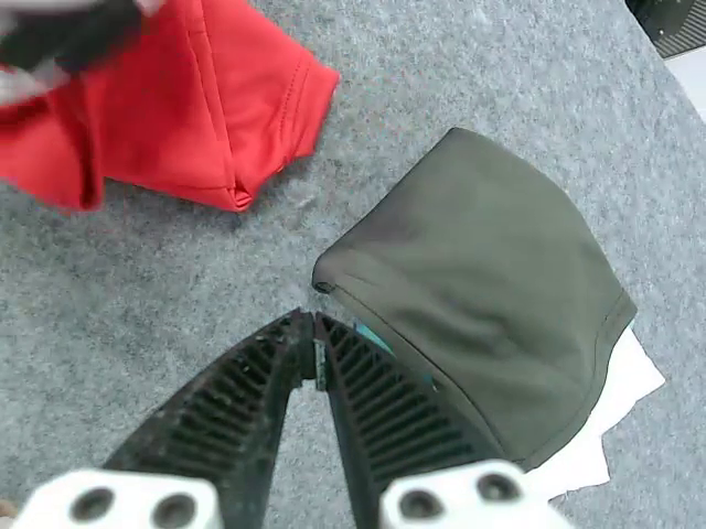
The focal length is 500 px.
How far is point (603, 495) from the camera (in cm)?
37.3
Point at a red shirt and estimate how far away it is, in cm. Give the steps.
Location: (214, 99)
Opposite edges: (22, 103), (328, 105)
Size in the image = √((328 − 22)² + (105 − 103)²) = 306 px
Actual size ≈ 14.6 cm
Distance from the camera = focal length × actual size ÷ size in the image = 500 × 14.6 ÷ 306 = 23.9 cm
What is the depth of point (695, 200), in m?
0.405
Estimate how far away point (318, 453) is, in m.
0.299
